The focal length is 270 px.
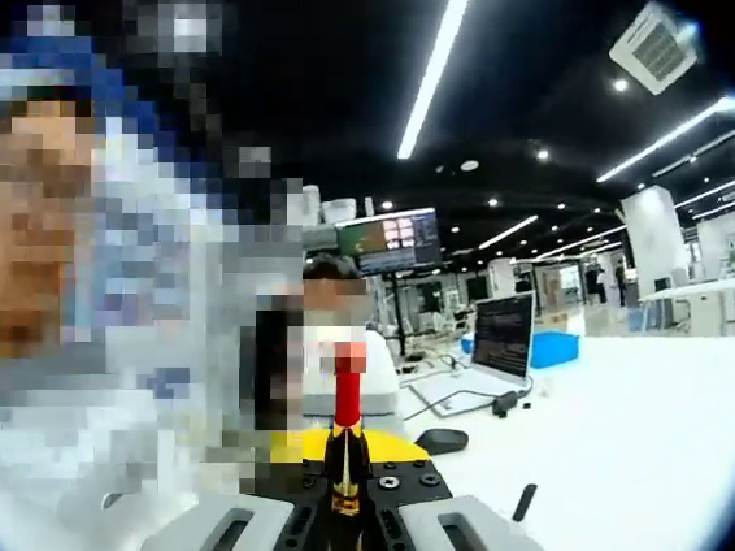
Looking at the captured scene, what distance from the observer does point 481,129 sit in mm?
2815

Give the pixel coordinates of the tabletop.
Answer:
(625, 454)

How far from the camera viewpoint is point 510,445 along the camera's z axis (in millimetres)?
357

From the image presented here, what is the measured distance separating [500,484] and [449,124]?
130.28 inches

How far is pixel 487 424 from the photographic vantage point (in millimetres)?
462

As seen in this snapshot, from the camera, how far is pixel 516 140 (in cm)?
296.7

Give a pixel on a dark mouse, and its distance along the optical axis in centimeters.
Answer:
(440,439), 41.1 centimeters

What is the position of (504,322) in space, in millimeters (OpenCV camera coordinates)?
(415, 135, 746)

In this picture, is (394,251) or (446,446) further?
(394,251)

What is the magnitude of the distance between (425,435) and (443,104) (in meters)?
3.03

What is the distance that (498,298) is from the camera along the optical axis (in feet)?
2.66

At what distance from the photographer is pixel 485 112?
2532 mm

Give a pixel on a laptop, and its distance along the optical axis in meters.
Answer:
(501, 343), 0.738 meters

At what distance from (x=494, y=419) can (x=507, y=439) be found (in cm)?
10.4

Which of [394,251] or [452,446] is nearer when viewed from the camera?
[452,446]

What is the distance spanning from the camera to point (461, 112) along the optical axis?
256.8cm

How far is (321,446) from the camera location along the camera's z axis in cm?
8.5

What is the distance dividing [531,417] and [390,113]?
290.5 cm

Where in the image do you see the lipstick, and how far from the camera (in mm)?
(344, 459), 84 mm

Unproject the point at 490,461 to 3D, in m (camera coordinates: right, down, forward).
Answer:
(0.198, 0.284, 0.324)

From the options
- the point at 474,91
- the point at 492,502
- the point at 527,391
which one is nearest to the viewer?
the point at 492,502
